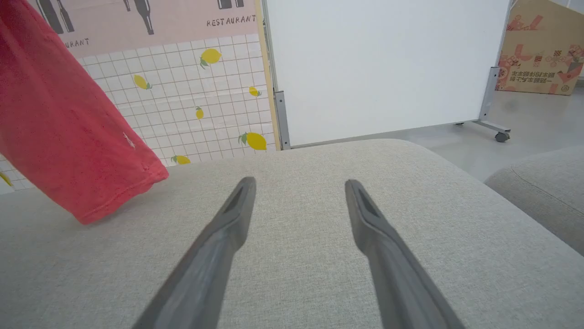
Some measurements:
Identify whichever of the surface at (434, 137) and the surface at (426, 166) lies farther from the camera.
The surface at (434, 137) lies farther out.
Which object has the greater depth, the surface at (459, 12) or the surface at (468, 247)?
The surface at (459, 12) is further.
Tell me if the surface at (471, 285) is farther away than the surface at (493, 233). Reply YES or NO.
NO
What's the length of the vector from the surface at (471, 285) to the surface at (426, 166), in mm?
About 236mm, straight-line.
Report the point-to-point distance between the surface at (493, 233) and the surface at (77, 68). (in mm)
The distance is about 538mm.
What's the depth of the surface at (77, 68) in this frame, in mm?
The depth is 259mm.
